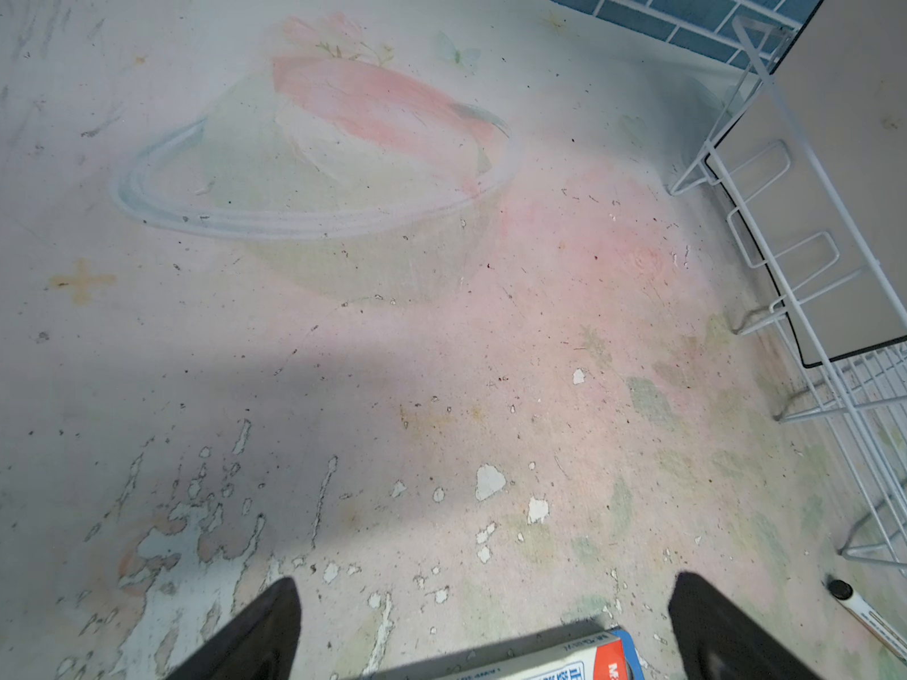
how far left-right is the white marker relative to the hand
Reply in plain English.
Centering the tool tip on the white marker calls for a sideways translation of 28.4 centimetres right.
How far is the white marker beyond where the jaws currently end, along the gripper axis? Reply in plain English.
The gripper's remaining advance to be level with the white marker is 13.1 centimetres.
